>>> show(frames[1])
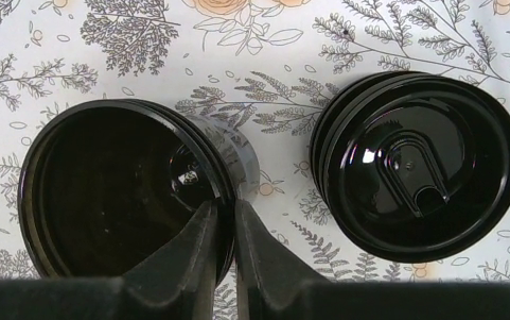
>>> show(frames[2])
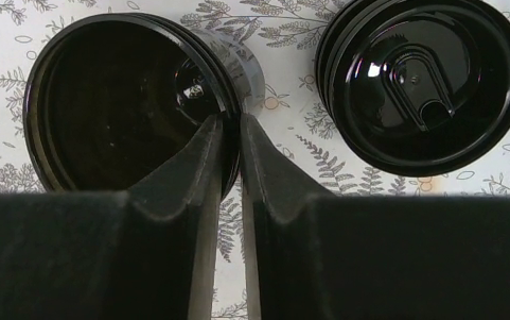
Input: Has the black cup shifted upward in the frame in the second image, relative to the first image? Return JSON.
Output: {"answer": "yes"}
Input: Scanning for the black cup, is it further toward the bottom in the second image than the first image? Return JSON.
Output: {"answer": "no"}
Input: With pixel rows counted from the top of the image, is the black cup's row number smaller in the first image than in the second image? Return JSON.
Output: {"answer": "no"}
